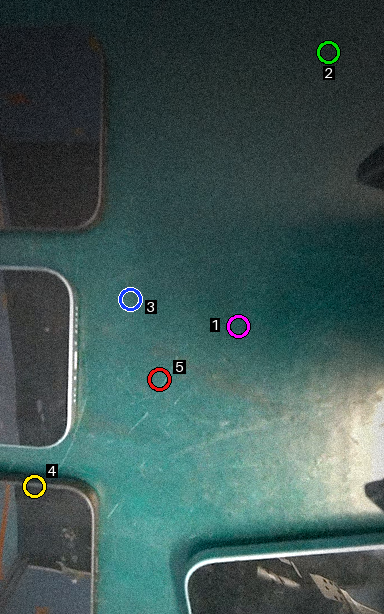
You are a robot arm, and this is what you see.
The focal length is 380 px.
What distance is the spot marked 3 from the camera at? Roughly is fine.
15 cm
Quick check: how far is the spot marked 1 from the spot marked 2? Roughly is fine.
10 cm
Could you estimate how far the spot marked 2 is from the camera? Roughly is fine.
14 cm
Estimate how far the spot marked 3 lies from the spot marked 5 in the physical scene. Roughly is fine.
3 cm
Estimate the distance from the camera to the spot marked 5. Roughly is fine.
15 cm
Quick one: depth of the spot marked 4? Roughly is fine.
14 cm
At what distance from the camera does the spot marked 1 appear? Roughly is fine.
15 cm
